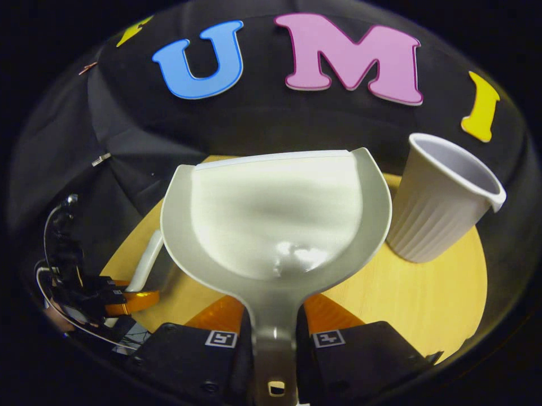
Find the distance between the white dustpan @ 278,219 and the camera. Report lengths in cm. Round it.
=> 16 centimeters
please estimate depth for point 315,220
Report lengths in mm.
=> 152 millimeters
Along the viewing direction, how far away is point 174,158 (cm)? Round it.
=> 56 centimeters
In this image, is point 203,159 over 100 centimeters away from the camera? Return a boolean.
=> false
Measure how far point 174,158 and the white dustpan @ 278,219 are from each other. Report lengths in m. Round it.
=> 0.56 meters
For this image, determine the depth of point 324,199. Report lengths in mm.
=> 156 millimeters
